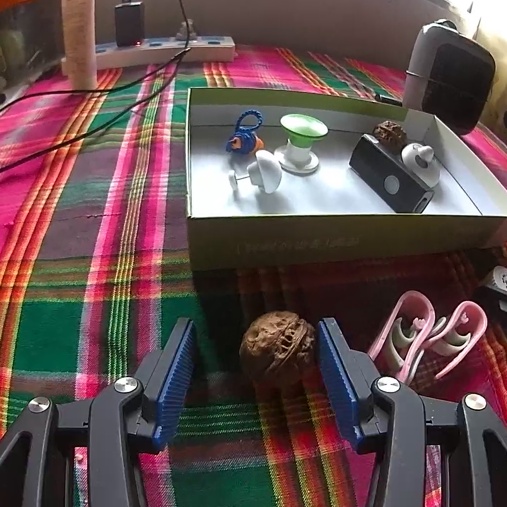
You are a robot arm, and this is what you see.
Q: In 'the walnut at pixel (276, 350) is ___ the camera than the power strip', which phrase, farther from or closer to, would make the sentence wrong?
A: farther from
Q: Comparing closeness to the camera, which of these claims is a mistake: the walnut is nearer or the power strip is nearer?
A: the power strip is nearer
